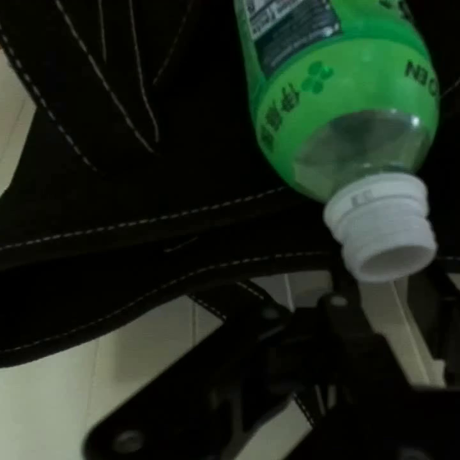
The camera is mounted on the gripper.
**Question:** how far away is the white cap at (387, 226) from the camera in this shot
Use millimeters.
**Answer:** 129 mm

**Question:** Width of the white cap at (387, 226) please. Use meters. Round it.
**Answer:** 0.03 m

